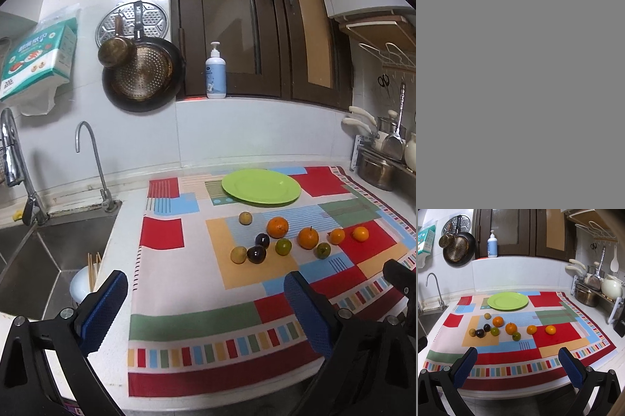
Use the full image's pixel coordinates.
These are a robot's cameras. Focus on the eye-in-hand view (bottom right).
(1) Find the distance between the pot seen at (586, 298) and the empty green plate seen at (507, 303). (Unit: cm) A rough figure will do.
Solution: 51 centimetres
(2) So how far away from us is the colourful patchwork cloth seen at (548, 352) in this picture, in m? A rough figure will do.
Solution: 0.26 metres from the camera.
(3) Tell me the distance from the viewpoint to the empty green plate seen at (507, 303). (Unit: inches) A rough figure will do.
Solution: 20 inches.
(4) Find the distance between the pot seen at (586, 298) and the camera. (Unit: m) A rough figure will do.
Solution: Looks like 0.55 metres.
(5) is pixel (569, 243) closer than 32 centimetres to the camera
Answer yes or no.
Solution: no
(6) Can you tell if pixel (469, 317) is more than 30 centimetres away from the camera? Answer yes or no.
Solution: yes
